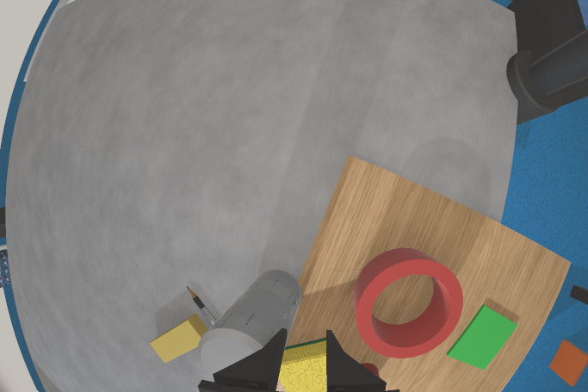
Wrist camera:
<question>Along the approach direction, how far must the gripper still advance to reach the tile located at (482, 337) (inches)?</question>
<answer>approx. 3.8 inches</answer>
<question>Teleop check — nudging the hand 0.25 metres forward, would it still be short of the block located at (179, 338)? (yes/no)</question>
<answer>no</answer>
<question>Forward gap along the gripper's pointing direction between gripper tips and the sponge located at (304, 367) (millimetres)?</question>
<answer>approx. 78 millimetres</answer>
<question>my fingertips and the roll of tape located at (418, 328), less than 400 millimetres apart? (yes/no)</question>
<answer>yes</answer>
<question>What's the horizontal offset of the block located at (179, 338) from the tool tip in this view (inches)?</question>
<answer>left 6.7 inches</answer>
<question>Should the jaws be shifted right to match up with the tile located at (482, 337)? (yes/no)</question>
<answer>yes</answer>
